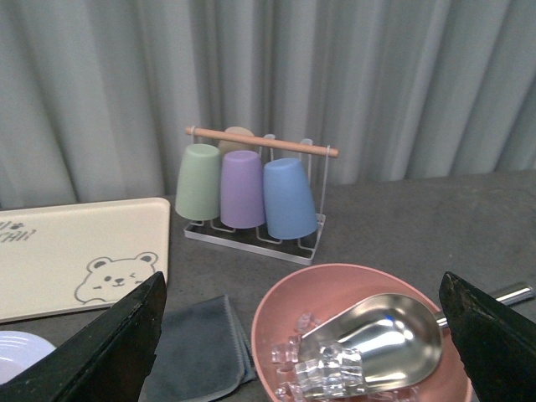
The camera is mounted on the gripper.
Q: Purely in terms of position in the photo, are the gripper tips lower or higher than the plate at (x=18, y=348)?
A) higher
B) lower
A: A
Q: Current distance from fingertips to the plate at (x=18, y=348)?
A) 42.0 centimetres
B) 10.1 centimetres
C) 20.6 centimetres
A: A
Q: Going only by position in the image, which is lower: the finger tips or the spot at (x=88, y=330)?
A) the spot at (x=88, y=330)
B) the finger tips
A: A
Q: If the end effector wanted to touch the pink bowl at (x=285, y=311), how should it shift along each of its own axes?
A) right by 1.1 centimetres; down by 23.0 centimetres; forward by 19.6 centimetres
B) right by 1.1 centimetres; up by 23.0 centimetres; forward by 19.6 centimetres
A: A
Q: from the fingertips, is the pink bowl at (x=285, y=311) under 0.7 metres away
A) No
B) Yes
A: B
